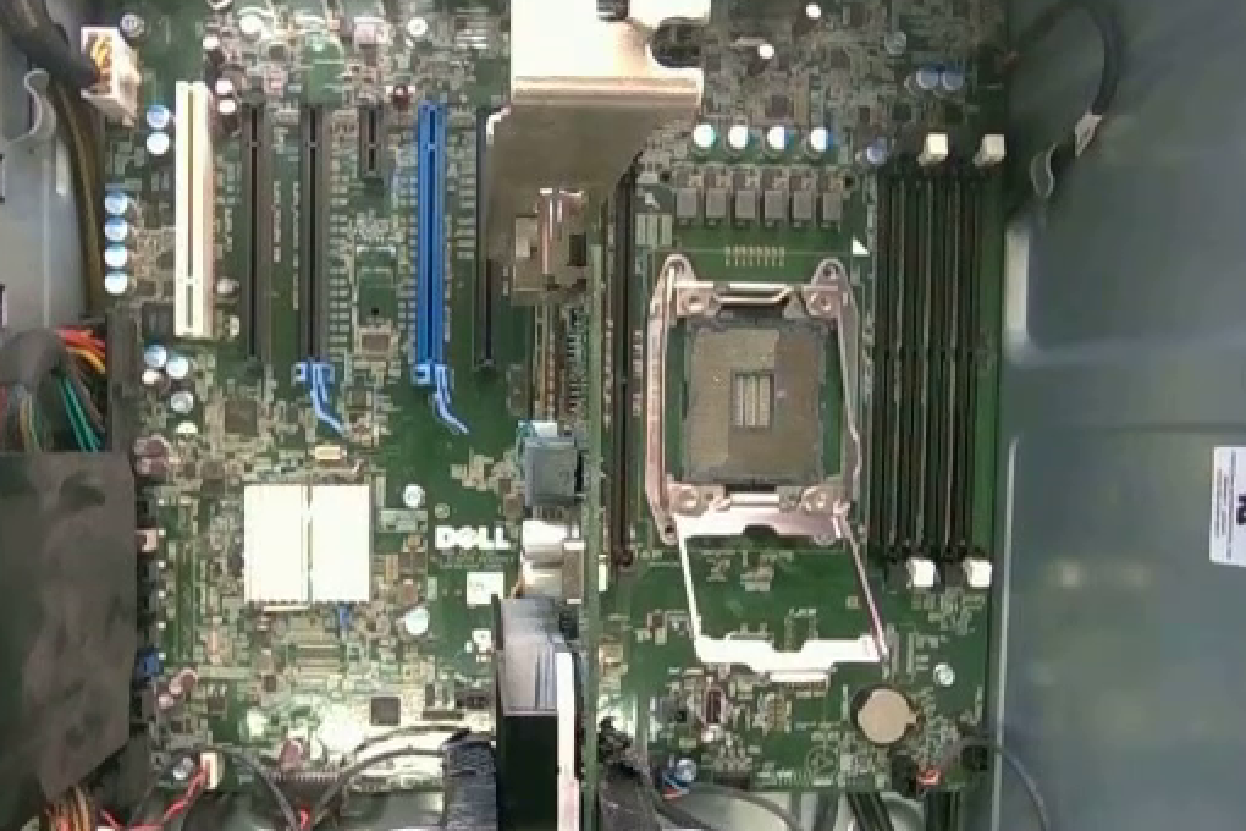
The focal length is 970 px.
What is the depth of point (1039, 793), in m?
0.32
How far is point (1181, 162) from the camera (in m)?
0.26
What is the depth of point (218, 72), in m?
0.34
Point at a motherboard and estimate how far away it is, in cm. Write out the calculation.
Pixel: (389, 436)
Edges: (113, 365), (993, 365)
Size in the image = 993 - 113 = 880 px
Actual size ≈ 31.0 cm
Distance = focal length · actual size / size in the image = 970 · 31.0 / 880 = 34.2 cm
